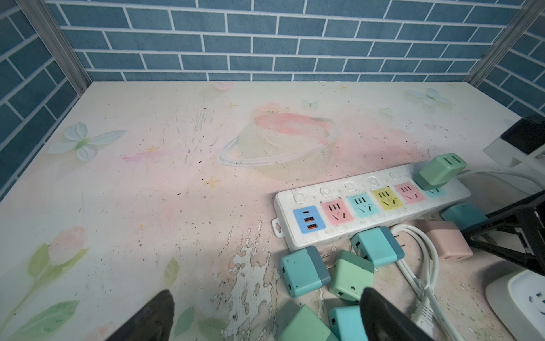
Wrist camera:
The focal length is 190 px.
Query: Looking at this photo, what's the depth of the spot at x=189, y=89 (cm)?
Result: 49.1 cm
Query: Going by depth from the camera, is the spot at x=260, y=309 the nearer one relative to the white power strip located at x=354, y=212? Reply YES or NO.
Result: YES
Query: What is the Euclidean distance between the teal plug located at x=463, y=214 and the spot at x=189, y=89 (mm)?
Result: 598 mm
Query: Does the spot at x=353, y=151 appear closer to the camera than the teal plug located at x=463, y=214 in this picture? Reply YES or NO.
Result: NO
